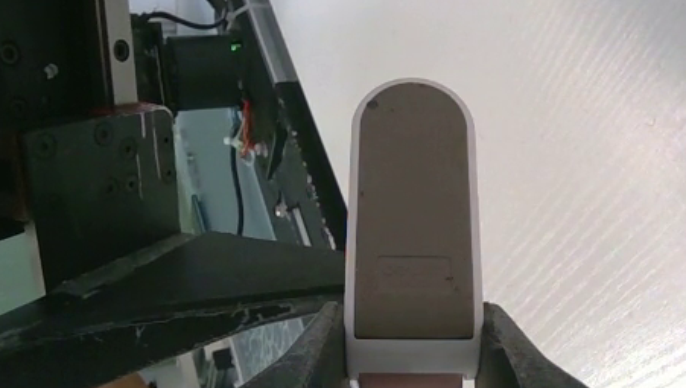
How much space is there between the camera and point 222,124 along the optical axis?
2.414 feet

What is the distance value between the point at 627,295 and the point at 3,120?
185mm

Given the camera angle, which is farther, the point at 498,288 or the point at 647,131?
the point at 498,288

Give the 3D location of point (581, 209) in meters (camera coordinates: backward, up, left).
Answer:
(-0.219, -0.005, -0.083)

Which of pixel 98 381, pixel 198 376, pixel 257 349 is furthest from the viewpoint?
pixel 198 376

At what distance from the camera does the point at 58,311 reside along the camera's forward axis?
155 millimetres

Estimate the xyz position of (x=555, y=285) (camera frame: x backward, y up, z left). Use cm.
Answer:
(-23.8, -3.4, -8.1)

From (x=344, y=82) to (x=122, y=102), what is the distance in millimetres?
227

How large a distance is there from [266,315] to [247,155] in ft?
1.606

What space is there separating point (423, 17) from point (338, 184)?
0.528 ft

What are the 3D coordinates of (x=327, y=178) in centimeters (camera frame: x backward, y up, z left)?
(-47.7, 1.0, 0.9)

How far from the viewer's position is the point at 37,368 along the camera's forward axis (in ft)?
0.479

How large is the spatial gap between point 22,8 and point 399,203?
0.111 metres

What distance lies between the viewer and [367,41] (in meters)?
0.368

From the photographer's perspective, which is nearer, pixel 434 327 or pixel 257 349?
pixel 434 327

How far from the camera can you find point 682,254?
0.180m

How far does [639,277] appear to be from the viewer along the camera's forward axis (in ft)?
0.646

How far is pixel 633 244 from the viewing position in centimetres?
19.8

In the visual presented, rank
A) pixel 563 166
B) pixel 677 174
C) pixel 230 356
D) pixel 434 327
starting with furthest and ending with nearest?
pixel 230 356 → pixel 563 166 → pixel 677 174 → pixel 434 327

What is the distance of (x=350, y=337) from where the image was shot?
12.1cm

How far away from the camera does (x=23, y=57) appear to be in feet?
0.581

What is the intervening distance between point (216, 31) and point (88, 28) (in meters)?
0.484

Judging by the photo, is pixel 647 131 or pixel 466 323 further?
pixel 647 131
